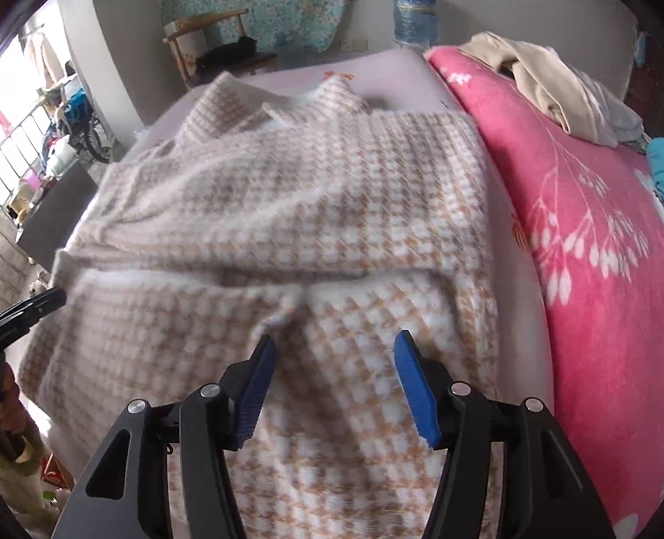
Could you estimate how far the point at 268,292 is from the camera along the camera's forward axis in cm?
14.1

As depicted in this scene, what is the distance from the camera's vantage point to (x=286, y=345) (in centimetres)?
12.8

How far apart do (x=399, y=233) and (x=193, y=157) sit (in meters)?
0.209

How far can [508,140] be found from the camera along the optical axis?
212 mm

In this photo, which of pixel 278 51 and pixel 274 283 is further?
pixel 278 51

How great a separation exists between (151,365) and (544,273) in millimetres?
266

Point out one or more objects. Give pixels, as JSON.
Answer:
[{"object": "fleecy bright pink blanket", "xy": [595, 231]}]

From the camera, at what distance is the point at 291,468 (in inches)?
3.86

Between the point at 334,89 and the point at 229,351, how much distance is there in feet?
1.030

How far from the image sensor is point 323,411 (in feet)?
0.373

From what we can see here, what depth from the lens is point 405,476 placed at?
3.59 inches

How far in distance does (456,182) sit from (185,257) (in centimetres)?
18.2

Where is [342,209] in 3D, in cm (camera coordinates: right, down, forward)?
(0.6, -3.4, 15.2)

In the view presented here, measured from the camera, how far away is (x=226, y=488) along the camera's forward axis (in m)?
0.041

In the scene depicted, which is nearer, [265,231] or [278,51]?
[265,231]

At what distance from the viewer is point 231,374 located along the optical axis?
8.5 centimetres

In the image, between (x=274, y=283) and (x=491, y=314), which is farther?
(x=274, y=283)

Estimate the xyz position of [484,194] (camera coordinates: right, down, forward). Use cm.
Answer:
(9.9, -4.9, 15.0)
